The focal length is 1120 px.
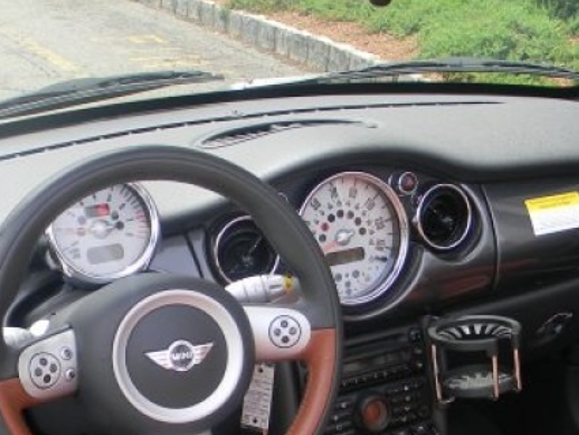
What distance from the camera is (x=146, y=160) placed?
1.62 m

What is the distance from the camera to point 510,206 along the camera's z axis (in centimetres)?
251

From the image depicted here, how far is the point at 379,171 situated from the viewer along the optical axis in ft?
7.71

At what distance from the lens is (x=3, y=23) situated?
2.20 m

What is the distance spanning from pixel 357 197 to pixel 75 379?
0.92 metres

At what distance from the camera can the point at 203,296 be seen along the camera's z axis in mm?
1635

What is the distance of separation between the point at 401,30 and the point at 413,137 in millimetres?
244

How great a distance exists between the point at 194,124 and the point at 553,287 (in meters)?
0.95

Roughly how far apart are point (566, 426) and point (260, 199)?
1737mm

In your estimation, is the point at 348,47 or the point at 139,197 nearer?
the point at 139,197

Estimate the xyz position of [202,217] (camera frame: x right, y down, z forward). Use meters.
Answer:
(-0.16, 0.00, 2.11)

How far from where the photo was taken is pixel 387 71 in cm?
265

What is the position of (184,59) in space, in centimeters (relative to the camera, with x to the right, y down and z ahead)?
(-22, -34, 245)

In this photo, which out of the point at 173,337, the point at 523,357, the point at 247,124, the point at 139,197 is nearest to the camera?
the point at 173,337

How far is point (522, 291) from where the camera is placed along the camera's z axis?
2.63 metres

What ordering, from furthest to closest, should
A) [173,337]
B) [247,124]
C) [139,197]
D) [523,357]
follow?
[523,357] → [247,124] → [139,197] → [173,337]

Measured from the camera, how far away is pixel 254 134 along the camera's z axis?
234 cm

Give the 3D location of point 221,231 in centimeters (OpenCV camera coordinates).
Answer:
(-13, 3, 215)

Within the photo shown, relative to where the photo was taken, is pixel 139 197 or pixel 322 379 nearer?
pixel 322 379

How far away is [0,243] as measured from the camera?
153 centimetres

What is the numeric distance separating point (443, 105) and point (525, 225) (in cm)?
37

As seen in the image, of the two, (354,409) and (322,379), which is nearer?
(322,379)

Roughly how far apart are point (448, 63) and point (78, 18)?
86 cm
